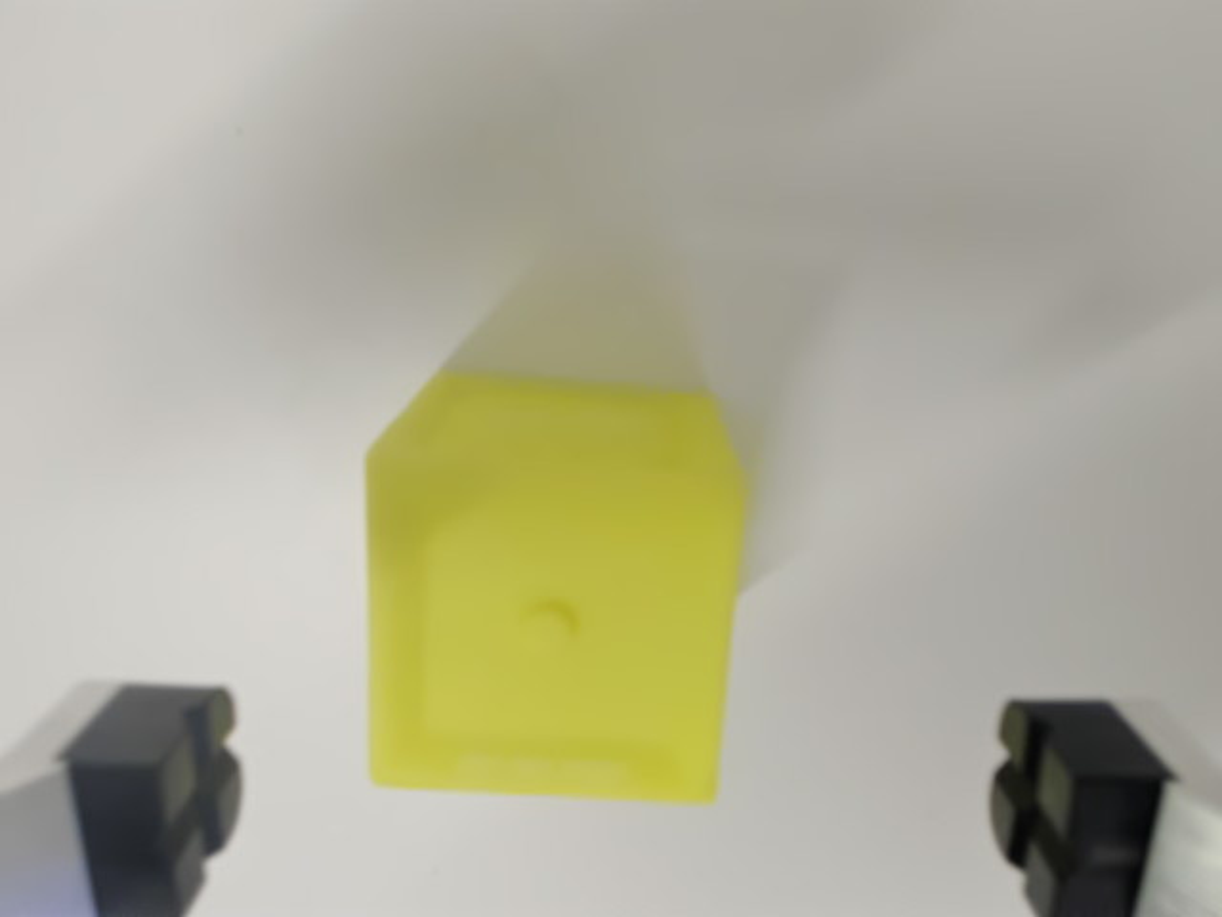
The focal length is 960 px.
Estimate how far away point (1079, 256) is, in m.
0.177
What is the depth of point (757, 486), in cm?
19.0
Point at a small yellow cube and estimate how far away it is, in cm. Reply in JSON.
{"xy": [558, 520], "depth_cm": 13.6}
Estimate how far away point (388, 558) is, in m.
0.137
